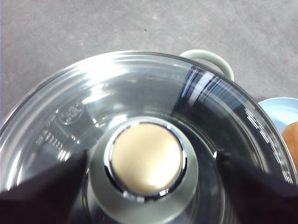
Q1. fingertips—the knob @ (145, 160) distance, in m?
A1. 0.016

